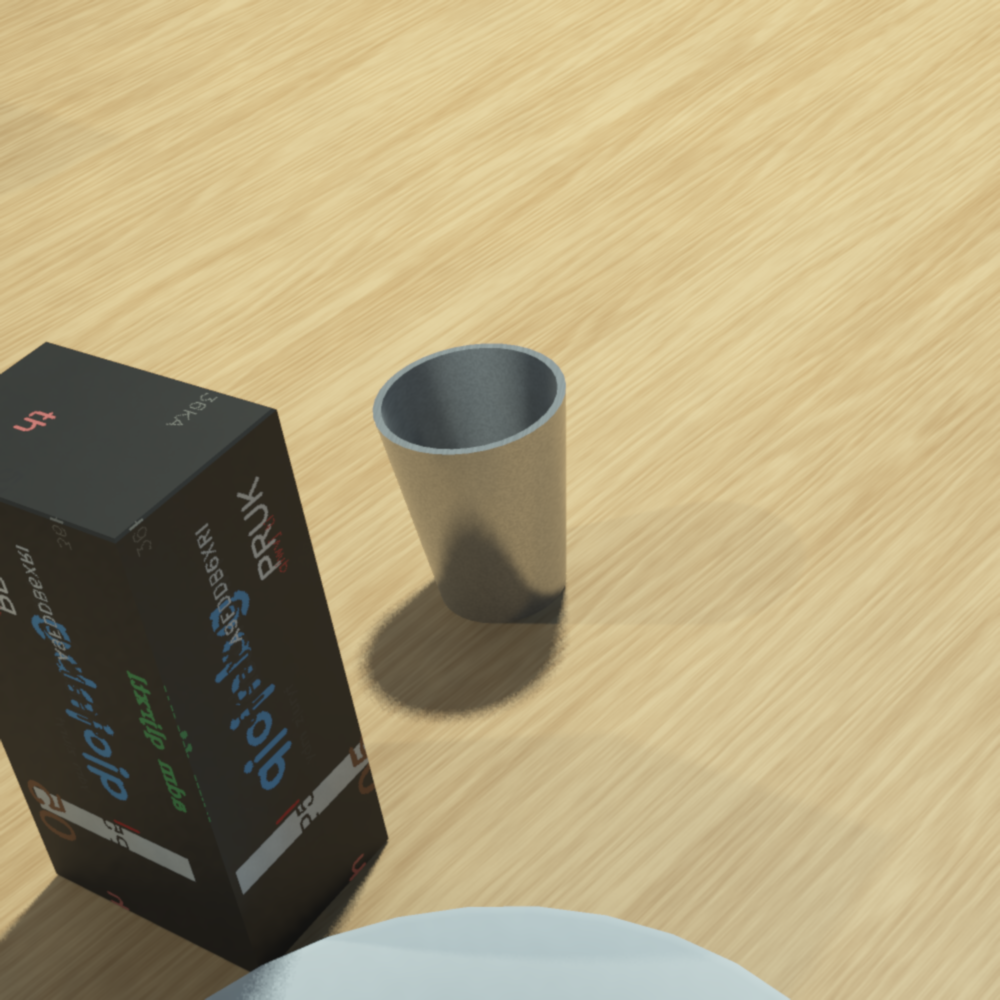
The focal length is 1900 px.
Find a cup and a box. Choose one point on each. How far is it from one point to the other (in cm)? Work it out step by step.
Cup: at (489, 490), depth ≈ 65.4 cm
Box: at (173, 657), depth ≈ 50.9 cm
Offset across the image ≈ 9.5 cm
Depth offset = 65.4 − 50.9 = 14.5 cm
Straight-line distance = √(offset across the image² + depth offset²) = √(9.5² + 14.5²) = 17.3 cm
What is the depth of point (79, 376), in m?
0.546
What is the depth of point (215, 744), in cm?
53.3
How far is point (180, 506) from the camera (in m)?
0.496
